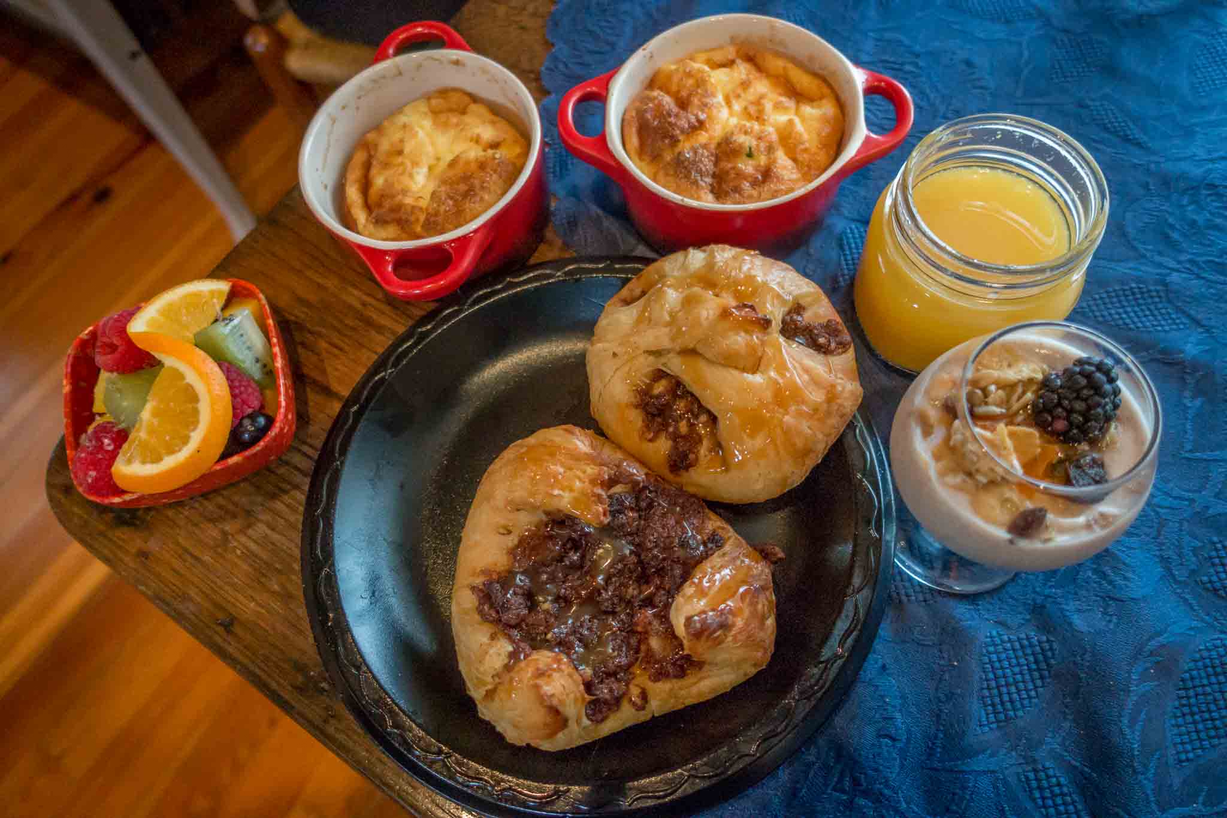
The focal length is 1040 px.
<question>For this image, is the glass jar of orange juice less than 33 inches away from the camera?
[A] Yes
[B] No</question>
<answer>A</answer>
<question>Depth estimate for point column 280, row 629, please.
[A] 17 inches
[B] 66 inches
[C] 33 inches</question>
<answer>A</answer>
<question>From where this photo was taken, how far away is the red square fruit bowl?
[A] 72 inches
[B] 44 inches
[C] 27 inches
[D] 16 inches</question>
<answer>D</answer>
<question>The orange slice at column 175, row 419 and the glazed pastry at column 599, row 595: distance?
[A] 7 inches
[B] 5 inches</question>
<answer>A</answer>
<question>Camera-to-red ramekin with handle at column 716, row 219 range?
[A] 9 inches
[B] 16 inches
[C] 30 inches</question>
<answer>B</answer>
